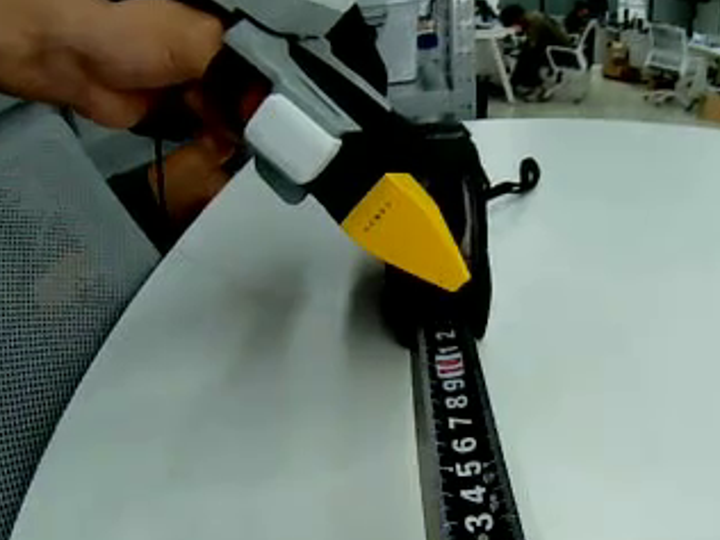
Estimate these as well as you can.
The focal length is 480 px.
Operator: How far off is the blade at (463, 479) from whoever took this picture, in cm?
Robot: 13.0 centimetres
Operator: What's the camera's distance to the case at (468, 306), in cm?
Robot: 19.5 centimetres
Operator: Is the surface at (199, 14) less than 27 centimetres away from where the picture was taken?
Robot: Yes
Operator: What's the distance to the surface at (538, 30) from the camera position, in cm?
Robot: 327.0 centimetres
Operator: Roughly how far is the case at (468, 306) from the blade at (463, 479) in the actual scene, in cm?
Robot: 8.2 centimetres
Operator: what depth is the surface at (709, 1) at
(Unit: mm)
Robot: 3773 millimetres
